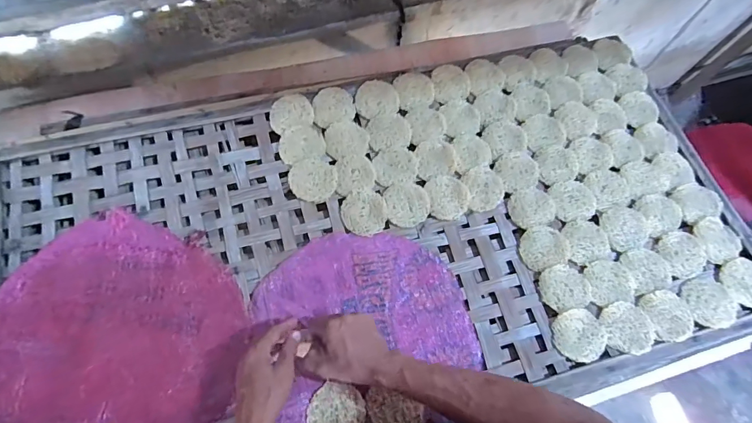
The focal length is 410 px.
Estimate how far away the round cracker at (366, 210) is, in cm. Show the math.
Opposite edges: (340, 213), (386, 213)
Real size ~ 7.7 cm
Size in pixels = 386 - 340 = 46 px
Distance = focal length * real size / size in pixels = 410 * 7.7 / 46 = 68.6 cm
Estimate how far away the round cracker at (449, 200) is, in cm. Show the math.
Opposite edges: (425, 190), (468, 190)
Real size ~ 7.5 cm
Size in pixels = 468 - 425 = 43 px
Distance = focal length * real size / size in pixels = 410 * 7.5 / 43 = 71.5 cm
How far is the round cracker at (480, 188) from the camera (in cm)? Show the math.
Opposite edges: (476, 166), (489, 210)
Real size ~ 8.1 cm
Size in pixels = sqrt((489 - 476)**2 + (210 - 166)**2) = 46 px
Distance = focal length * real size / size in pixels = 410 * 8.1 / 46 = 72.2 cm
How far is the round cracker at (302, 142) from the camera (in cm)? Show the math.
Opposite edges: (278, 151), (323, 137)
Real size ~ 8.4 cm
Size in pixels = sqrt((323 - 278)**2 + (151 - 137)**2) = 47 px
Distance = focal length * real size / size in pixels = 410 * 8.4 / 47 = 73.3 cm
